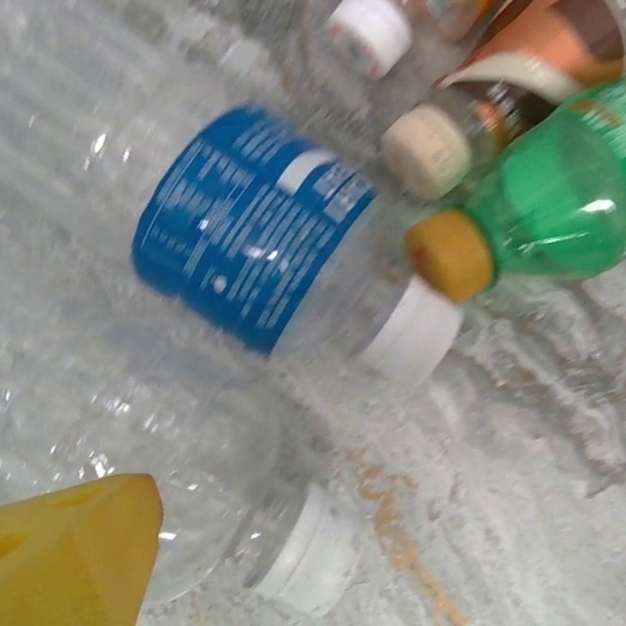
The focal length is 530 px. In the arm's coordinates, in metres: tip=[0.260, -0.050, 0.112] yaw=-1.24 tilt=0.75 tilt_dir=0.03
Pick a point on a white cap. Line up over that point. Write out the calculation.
White cap: pixel (310, 556)
Where the gripper would land: (323, 474)
Offset right in the picture ≈ -0.009 m
Offset up in the picture ≈ -0.017 m
Picture right, in the arm's axes = (cos(yaw), sin(yaw)) = (cos(-1.24), sin(-1.24)) = (0.325, -0.946)
Picture up, in the arm's axes = (-sin(yaw), cos(yaw)) = (0.946, 0.325)
Move = offset right × picture right + offset up × picture up = -0.009 × (0.325, -0.946) + (-0.017) × (0.946, 0.325) = (-0.019, 0.003) m
Target = tip + move = (0.260, -0.050) + (-0.019, 0.003) = (0.241, -0.047) m
Length of the move = √((-0.019)² + 0.003²) = 0.019 m
Already lined up (within 0.02 m)? 0.019 < 0.02, so yes
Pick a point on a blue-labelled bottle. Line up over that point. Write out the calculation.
Blue-labelled bottle: pixel (257, 237)
Where the gripper would land: (323, 474)
Offset right in the picture ≈ -0.028 m
Offset up in the picture ≈ 0.060 m
Picture right, in the arm's axes = (cos(yaw), sin(yaw)) = (cos(-1.24), sin(-1.24)) = (0.325, -0.946)
Picture up, in the arm's axes = (-sin(yaw), cos(yaw)) = (0.946, 0.325)
Move = offset right × picture right + offset up × picture up = -0.028 × (0.325, -0.946) + 0.060 × (0.946, 0.325) = (0.048, 0.046) m
Target = tip + move = (0.260, -0.050) + (0.048, 0.046) = (0.308, -0.004) m
Length of the move = √(0.048² + 0.046²) = 0.066 m
Already lined up (within 0.02 m)? 0.066 ≥ 0.02, so no
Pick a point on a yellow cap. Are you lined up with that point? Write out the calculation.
Yellow cap: pixel (452, 255)
Where the gripper would land: (323, 474)
Offset right in the picture ≈ 0.031 m
Offset up in the picture ≈ 0.068 m
Picture right, in the arm's axes = (cos(yaw), sin(yaw)) = (cos(-1.24), sin(-1.24)) = (0.325, -0.946)
Picture up, in the arm's axes = (-sin(yaw), cos(yaw)) = (0.946, 0.325)
Move = offset right × picture right + offset up × picture up = 0.031 × (0.325, -0.946) + 0.068 × (0.946, 0.325) = (0.074, -0.007) m
Target = tip + move = (0.260, -0.050) + (0.074, -0.007) = (0.334, -0.057) m
Length of the move = √(0.074² + (-0.007)²) = 0.074 m
Lined up (within 0.02 m)? 0.074 ≥ 0.02, so no
